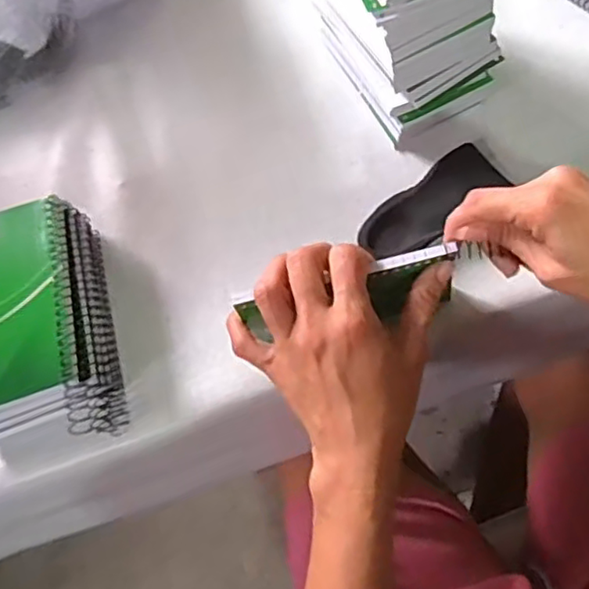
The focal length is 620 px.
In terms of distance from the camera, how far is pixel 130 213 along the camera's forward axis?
484mm

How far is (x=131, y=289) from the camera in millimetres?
459

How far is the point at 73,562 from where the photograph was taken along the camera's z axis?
1143mm

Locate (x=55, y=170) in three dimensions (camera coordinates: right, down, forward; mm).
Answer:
(-185, -103, 506)

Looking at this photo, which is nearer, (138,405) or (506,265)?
(506,265)

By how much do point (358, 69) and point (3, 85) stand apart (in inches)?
11.56

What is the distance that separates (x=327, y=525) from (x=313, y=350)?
0.09 meters

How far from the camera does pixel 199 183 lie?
0.49m

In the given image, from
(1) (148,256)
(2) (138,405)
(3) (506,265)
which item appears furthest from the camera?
(1) (148,256)

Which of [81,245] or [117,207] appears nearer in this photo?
[81,245]

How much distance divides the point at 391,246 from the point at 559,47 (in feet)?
0.74

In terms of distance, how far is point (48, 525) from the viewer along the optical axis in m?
0.50

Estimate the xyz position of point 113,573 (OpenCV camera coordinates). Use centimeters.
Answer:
(-27.7, 42.6, 113.1)

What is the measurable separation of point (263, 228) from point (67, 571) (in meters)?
0.89

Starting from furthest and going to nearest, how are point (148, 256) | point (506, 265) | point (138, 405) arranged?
point (148, 256)
point (138, 405)
point (506, 265)

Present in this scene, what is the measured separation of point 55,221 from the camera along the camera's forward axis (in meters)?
0.43

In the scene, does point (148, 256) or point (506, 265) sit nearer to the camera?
point (506, 265)

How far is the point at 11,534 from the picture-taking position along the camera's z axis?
0.50 meters

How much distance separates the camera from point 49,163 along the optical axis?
1.673ft

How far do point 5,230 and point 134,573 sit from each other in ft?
2.77

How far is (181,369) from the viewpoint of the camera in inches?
17.00

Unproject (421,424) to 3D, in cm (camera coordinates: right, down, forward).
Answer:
(23.2, 21.7, 113.8)

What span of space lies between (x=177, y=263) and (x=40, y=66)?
22.0 cm
